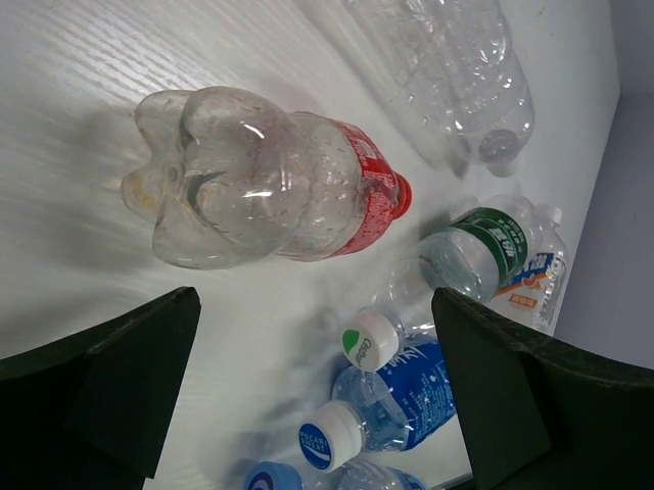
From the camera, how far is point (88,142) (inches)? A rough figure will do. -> Approximately 5 in
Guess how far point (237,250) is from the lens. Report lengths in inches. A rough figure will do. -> Approximately 5 in
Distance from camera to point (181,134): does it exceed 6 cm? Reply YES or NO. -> YES
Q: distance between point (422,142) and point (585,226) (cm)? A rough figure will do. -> Approximately 68 cm
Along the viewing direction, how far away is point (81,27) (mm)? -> Approximately 125 mm
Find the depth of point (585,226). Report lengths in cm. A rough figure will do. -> Approximately 79 cm
